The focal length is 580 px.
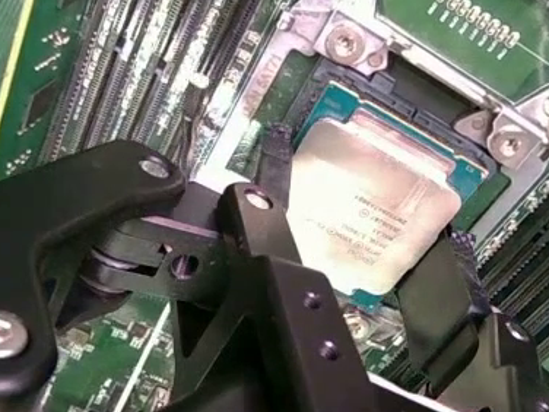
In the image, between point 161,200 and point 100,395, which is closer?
point 161,200

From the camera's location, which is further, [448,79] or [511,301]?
[511,301]

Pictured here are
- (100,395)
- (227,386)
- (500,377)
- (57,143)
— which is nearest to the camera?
(227,386)

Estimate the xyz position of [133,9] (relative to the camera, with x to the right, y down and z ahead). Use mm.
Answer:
(-31, -44, 136)

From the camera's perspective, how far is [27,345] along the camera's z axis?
0.063 m

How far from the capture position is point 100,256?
10.0cm

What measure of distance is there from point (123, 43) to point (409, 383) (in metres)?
0.133

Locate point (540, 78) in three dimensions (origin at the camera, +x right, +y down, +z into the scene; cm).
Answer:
(6.2, -3.0, 13.4)

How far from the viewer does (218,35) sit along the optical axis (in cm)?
13.7

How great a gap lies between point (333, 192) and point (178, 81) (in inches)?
1.80

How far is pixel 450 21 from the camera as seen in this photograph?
0.428 ft

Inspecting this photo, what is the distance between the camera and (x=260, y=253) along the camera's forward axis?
0.310ft

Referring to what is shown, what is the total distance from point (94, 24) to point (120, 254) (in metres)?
0.064

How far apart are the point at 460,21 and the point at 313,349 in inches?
3.54

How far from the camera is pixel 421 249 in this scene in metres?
0.149

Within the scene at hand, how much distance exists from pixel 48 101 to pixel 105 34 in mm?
20

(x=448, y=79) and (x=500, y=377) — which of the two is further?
(x=448, y=79)

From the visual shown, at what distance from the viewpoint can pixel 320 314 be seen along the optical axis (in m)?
0.081

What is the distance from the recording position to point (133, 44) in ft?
0.458

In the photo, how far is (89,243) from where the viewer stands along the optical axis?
9.1 centimetres

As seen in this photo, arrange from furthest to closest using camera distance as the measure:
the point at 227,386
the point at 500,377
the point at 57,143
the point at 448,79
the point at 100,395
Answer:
the point at 100,395 > the point at 57,143 > the point at 448,79 > the point at 500,377 > the point at 227,386

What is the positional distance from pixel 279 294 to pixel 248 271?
11mm

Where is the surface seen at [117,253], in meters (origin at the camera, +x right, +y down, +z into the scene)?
(-0.027, 0.008, 0.100)
